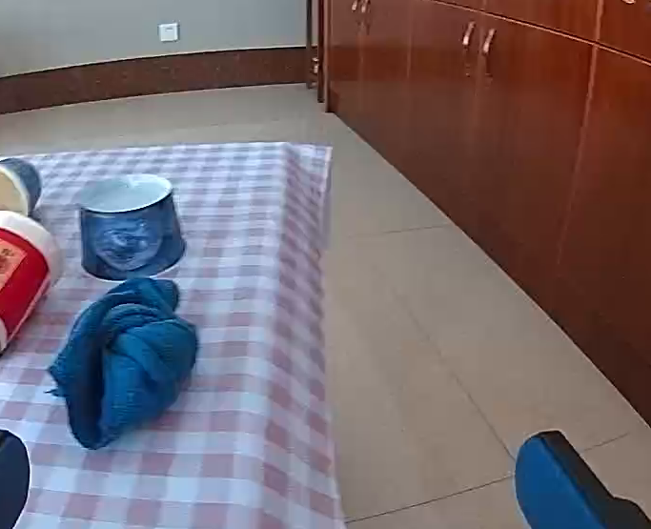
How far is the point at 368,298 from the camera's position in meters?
1.214

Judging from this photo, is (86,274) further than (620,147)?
No

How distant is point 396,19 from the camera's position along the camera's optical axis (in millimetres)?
1644

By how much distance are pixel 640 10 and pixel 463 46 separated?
0.588 metres

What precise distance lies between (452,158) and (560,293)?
0.510m

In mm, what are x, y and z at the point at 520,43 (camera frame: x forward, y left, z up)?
(1099, -409, 450)

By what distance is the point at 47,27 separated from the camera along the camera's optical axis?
7.759 ft

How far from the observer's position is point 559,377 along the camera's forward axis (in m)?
1.007

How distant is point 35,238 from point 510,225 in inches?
43.23

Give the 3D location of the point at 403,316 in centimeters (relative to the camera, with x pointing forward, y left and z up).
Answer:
(116.5, -15.7, -10.5)

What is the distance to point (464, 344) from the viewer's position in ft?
3.582

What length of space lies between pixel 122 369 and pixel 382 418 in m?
0.707

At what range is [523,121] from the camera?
1144 mm

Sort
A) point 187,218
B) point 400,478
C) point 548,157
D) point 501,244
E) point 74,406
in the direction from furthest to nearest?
point 501,244, point 548,157, point 400,478, point 187,218, point 74,406

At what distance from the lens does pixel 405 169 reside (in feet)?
5.838

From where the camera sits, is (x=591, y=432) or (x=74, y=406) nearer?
(x=74, y=406)

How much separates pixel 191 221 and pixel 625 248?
2.503 ft

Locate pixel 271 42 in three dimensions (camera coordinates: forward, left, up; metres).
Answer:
(2.721, 0.252, 1.089)

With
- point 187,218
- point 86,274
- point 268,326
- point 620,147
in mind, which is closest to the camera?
point 268,326

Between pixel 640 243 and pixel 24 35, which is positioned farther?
pixel 24 35

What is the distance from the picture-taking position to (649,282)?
0.863 metres

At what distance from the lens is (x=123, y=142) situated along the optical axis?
2066mm

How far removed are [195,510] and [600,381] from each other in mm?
961
